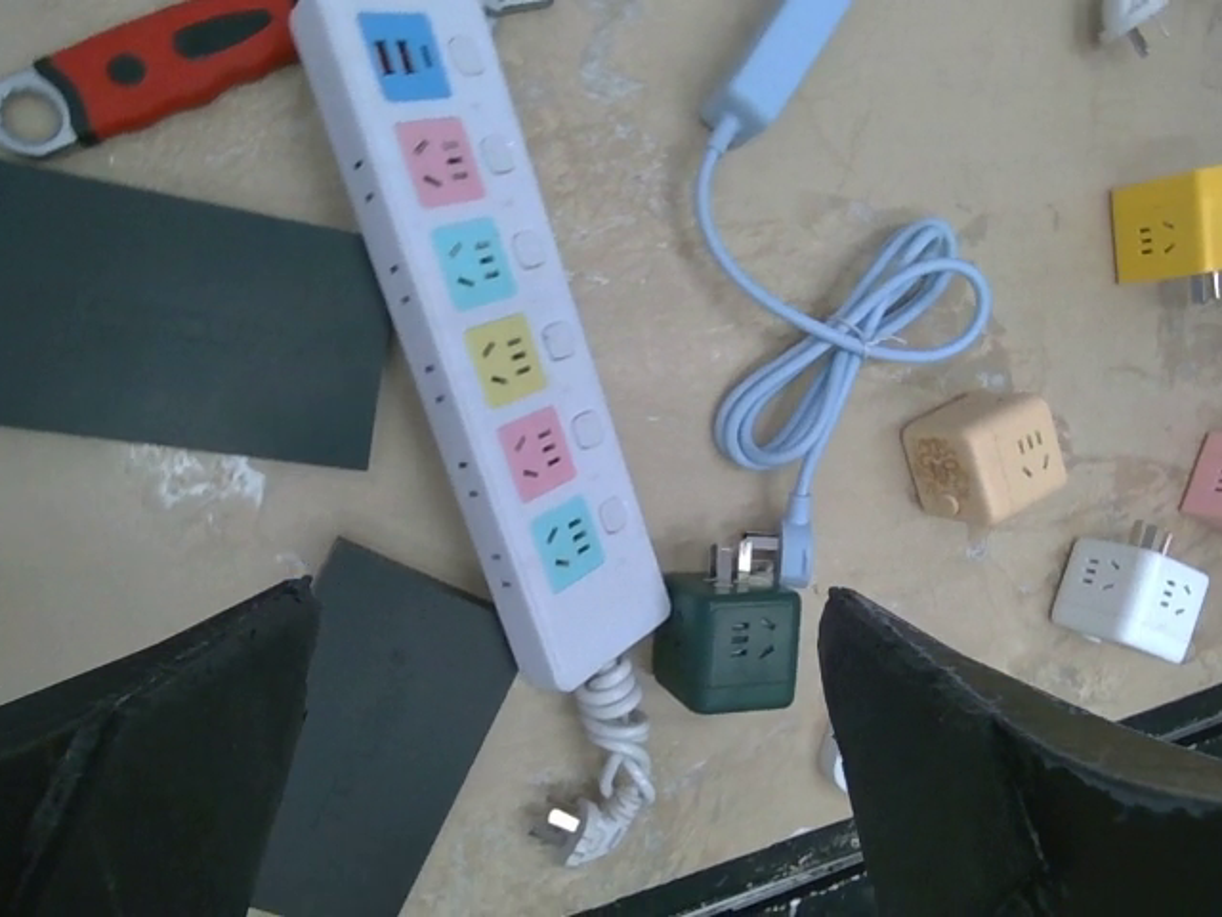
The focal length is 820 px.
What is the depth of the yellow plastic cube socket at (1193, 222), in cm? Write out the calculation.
Real span ≈ 5.8 cm
Edge pixels: (1188, 172), (1200, 274)
Span in pixels = √((1200 − 1188)² + (274 − 172)²) = 103 px
Depth = focal length × real span ÷ span in pixels = 820 × 5.8 ÷ 103 = 46.2 cm
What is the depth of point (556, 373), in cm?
36.5
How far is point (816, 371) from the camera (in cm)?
45.0
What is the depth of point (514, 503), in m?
0.343
